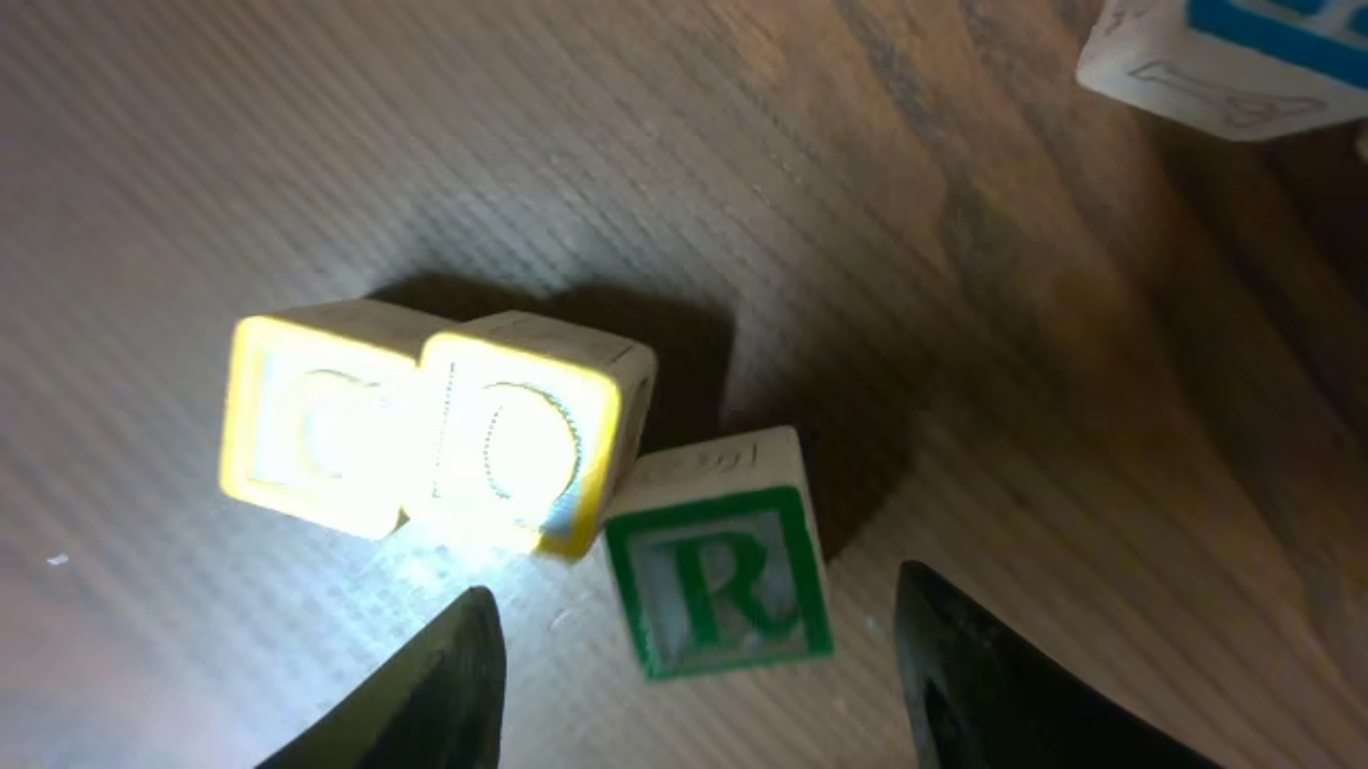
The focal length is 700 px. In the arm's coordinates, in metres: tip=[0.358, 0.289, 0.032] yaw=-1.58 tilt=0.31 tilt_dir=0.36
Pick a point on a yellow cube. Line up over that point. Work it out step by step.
Yellow cube: pixel (321, 419)
Going straight down, the gripper lands at: (682, 611)
Offset right in the image ≈ -0.055 m
Offset up in the image ≈ 0.027 m
Image right, in the arm's axes = (cos(yaw), sin(yaw)) = (cos(-1.58), sin(-1.58)) = (-0.009, -1.000)
Image up, in the arm's axes = (-sin(yaw), cos(yaw)) = (1.000, -0.009)
Move = offset right × image right + offset up × image up = -0.055 × (-0.009, -1.000) + 0.027 × (1.000, -0.009) = (0.027, 0.055) m
Goal = tip + move = (0.358, 0.289) + (0.027, 0.055) = (0.385, 0.344) m
Length of the move = √(0.027² + 0.055²) = 0.061 m
Already lined up (within 0.02 m)? 0.061 ≥ 0.02, so no
